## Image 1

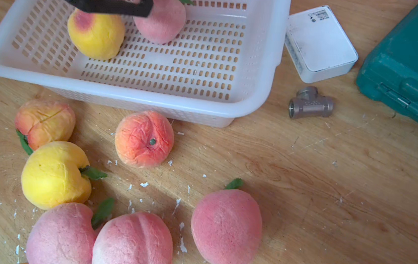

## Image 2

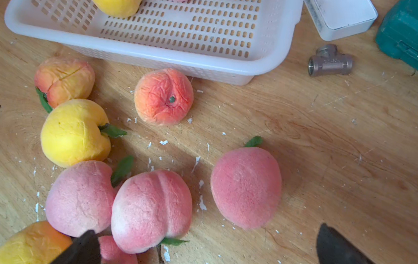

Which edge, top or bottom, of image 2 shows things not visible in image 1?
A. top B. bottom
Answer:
B.
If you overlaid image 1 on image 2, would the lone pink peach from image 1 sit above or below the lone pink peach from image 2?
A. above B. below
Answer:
B.
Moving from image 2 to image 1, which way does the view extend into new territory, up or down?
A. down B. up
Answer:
B.
